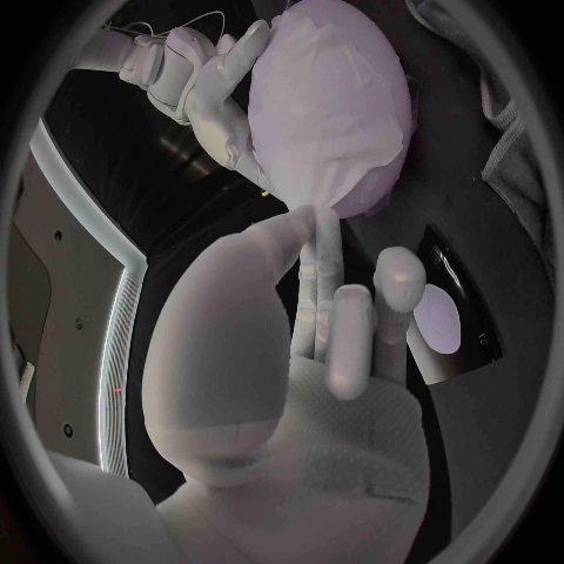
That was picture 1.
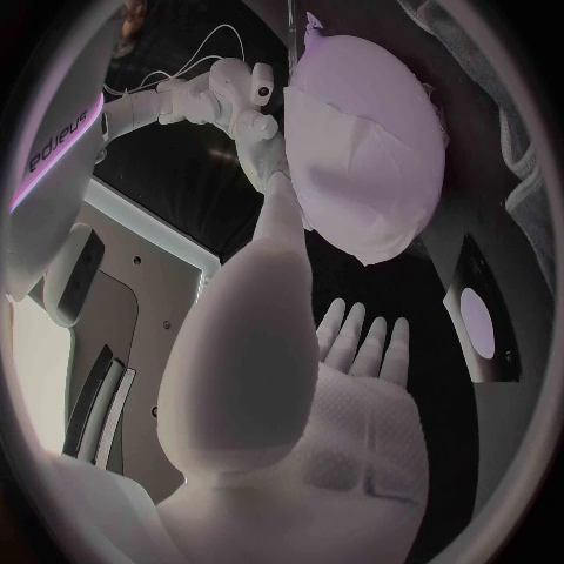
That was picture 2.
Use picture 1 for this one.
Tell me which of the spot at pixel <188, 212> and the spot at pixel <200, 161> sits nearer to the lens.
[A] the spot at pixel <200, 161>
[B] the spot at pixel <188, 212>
[A]
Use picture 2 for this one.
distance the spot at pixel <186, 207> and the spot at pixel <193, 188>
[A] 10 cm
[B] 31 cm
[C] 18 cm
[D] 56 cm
[C]
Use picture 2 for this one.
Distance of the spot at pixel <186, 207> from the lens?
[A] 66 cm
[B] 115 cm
[B]
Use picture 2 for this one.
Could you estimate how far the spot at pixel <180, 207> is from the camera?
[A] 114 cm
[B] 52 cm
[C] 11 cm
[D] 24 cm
[A]
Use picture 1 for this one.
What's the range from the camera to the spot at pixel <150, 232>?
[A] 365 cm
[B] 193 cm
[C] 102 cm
[C]
